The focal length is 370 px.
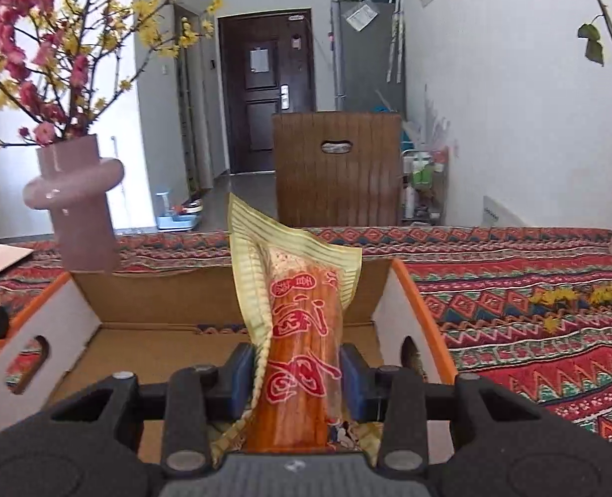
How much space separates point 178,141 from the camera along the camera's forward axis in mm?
3166

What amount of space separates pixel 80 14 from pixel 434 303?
0.545 m

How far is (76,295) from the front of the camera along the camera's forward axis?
1.055 ft

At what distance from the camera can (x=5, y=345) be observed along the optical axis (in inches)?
8.47

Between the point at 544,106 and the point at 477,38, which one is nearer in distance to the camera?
the point at 544,106

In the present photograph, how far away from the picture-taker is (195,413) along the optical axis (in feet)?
0.229

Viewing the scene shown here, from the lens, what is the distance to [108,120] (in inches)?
94.90

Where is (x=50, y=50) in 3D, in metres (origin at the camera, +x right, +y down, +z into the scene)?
(-0.259, -0.208, 0.271)

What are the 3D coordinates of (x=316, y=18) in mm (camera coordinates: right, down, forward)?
(144, -2703, 3743)

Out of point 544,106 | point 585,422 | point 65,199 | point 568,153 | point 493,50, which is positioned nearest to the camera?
point 585,422

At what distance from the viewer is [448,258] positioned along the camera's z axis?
0.479m

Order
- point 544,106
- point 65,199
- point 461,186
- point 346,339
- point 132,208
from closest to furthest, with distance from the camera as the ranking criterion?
point 346,339 → point 65,199 → point 544,106 → point 461,186 → point 132,208

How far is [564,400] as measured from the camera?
0.737ft

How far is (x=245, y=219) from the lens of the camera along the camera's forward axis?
0.557 feet

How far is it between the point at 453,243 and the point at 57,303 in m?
0.517

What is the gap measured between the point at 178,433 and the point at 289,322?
75 mm

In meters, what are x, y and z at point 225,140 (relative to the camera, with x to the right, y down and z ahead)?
(-1.012, -1.385, 4.511)

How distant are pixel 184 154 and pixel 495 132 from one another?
282.4cm

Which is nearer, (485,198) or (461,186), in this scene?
(485,198)

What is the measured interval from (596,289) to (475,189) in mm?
1260

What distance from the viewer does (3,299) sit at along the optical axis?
409 millimetres

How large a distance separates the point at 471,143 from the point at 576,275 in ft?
4.183

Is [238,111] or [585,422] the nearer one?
[585,422]
